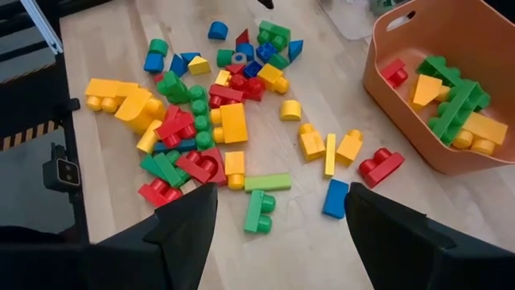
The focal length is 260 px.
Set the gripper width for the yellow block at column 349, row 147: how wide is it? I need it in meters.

0.030 meters

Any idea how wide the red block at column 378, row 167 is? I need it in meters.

0.040 meters

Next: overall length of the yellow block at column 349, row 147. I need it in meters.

0.060 meters

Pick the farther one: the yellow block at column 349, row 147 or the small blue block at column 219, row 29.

the small blue block

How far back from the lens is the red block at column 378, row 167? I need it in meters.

0.406 meters

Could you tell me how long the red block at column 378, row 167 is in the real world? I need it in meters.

0.067 meters

